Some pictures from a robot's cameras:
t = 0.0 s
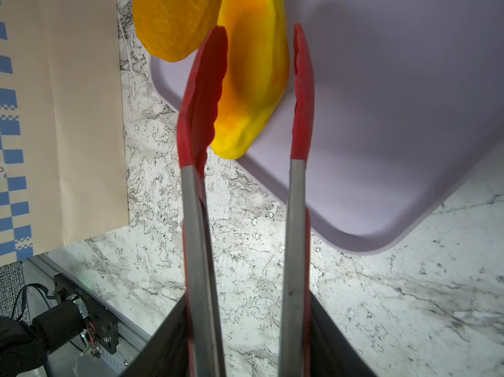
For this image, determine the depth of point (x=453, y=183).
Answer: 13cm
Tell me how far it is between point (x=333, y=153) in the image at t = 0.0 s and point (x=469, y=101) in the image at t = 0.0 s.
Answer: 8cm
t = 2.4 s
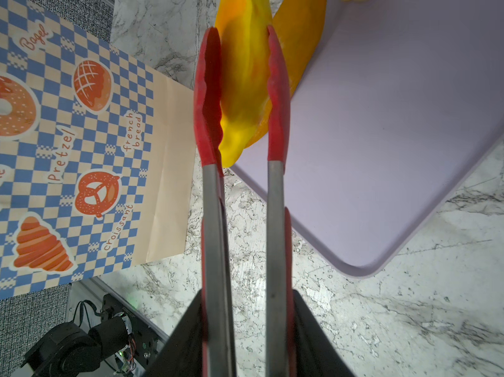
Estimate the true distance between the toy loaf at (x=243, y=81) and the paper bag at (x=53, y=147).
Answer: 22cm
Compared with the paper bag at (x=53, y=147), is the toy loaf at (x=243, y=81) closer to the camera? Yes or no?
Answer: Yes
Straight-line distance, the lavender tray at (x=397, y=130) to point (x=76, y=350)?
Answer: 58cm
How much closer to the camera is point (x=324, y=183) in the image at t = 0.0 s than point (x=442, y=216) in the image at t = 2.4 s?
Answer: 5cm
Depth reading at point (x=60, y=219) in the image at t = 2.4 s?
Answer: 23cm
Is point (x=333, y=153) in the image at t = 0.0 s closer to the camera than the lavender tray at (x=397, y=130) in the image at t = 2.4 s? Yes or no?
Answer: Yes
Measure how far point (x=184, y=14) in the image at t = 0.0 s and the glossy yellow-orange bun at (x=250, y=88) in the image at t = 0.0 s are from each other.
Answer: 8cm
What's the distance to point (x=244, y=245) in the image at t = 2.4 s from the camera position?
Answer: 33cm
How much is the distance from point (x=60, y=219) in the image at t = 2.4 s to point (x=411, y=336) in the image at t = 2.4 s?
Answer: 39cm
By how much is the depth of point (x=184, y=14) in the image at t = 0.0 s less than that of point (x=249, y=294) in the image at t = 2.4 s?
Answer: 17cm
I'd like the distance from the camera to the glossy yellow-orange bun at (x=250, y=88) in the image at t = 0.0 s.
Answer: 14cm
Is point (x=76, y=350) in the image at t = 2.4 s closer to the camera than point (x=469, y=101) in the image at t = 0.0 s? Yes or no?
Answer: No
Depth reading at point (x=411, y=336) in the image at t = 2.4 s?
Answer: 23cm
